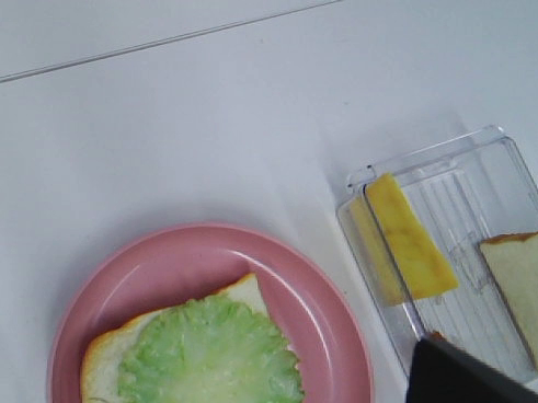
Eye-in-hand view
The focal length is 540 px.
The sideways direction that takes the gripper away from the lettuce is left.
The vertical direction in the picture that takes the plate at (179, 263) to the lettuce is down.
